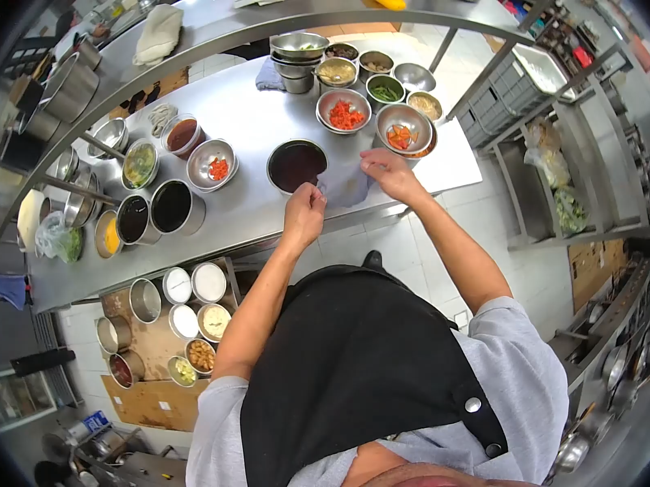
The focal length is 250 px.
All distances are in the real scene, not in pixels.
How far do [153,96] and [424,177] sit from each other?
2574 mm

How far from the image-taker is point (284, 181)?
0.770m

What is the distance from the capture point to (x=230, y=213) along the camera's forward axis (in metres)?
0.737

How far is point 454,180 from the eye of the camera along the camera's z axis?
0.721 metres

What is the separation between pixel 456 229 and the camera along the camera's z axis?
40.8cm

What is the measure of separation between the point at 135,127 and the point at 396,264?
63.23 inches

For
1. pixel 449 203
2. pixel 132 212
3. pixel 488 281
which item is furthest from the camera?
pixel 449 203

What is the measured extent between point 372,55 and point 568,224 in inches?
56.75

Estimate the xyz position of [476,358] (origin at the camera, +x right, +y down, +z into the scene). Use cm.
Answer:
(16.1, 12.3, 21.0)

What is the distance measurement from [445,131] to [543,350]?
0.783 metres

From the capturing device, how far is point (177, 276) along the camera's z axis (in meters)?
0.709

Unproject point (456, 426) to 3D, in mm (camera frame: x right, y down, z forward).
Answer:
(112, 158, 149)

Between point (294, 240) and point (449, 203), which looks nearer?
point (294, 240)

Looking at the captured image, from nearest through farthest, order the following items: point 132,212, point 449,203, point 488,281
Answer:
point 488,281, point 132,212, point 449,203

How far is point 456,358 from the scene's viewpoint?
0.694 ft

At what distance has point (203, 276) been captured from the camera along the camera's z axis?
0.706 m

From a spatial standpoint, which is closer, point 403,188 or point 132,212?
point 403,188

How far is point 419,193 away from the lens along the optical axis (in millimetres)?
424

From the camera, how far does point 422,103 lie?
0.668 m

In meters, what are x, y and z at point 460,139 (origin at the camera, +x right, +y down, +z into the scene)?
(0.476, -0.372, 0.739)

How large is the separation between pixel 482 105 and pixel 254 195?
1.624 metres

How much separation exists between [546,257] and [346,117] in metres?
2.043
